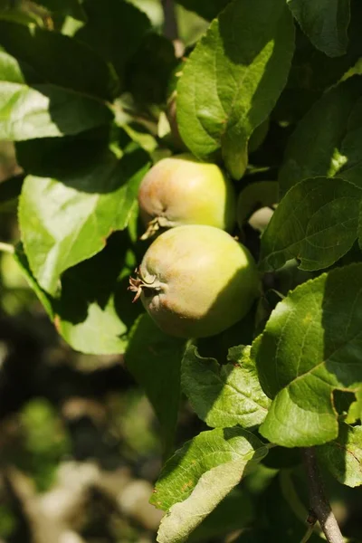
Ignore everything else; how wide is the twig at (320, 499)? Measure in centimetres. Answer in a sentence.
That'd be about 0.6 centimeters.
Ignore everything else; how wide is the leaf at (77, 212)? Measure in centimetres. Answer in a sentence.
That'd be about 4.2 centimeters.
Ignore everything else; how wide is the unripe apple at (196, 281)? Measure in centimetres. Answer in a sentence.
That'd be about 4.9 centimeters.
